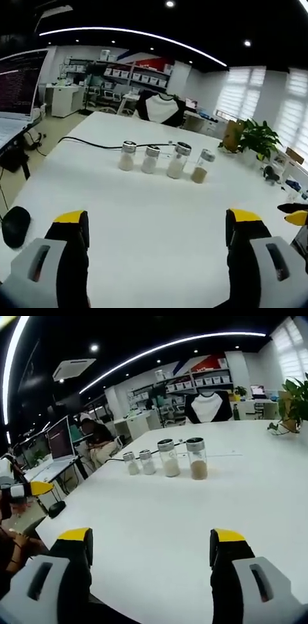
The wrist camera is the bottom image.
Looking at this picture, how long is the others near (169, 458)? around 0.13 metres
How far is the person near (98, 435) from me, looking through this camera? around 2.16 metres
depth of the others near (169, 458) around 0.43 metres
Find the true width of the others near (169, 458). around 0.05 metres
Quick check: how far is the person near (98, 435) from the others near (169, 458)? around 2.05 metres
